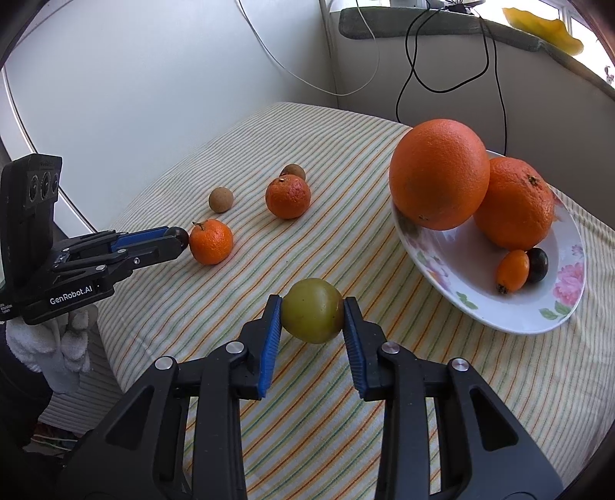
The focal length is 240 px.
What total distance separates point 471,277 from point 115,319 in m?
0.304

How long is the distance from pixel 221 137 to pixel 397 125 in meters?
0.277

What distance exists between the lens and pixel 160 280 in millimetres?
184

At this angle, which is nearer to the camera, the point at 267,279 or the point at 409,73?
the point at 267,279

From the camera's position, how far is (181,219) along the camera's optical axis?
0.773 ft

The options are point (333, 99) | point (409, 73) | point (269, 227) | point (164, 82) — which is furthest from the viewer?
point (333, 99)

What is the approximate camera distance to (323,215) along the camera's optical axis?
0.653 ft

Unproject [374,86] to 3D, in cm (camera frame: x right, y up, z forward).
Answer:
(14.6, 35.4, 43.4)

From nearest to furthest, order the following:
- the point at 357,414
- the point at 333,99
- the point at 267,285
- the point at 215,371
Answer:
the point at 215,371, the point at 357,414, the point at 267,285, the point at 333,99

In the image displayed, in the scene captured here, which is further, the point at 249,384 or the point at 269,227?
the point at 269,227

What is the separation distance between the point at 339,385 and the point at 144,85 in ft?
1.400

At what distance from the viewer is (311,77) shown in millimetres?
447

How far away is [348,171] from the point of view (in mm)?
230

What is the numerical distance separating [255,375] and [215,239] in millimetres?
129

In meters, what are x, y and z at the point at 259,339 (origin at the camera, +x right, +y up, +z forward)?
(-0.019, -0.037, 0.083)

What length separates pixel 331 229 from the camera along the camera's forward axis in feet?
0.619

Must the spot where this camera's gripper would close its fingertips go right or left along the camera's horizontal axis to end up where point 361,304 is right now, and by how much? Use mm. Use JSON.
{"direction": "right", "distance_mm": 31}

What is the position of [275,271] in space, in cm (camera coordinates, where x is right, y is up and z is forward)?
(-2.5, -2.0, 17.0)

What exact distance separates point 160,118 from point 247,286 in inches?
12.47

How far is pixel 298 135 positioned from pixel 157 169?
0.786ft

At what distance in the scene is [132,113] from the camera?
9.41 inches

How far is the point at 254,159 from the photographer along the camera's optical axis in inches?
11.18

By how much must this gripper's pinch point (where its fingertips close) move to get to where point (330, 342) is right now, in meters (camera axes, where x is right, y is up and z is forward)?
(0.011, -0.022, 0.001)

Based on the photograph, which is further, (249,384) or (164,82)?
(164,82)

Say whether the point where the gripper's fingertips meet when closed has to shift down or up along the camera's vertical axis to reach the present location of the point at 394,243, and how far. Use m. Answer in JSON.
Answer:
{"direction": "up", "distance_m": 0.036}

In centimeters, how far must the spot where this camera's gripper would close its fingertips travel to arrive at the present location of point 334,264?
4.5

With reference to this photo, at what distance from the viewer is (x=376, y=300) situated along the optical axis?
144mm
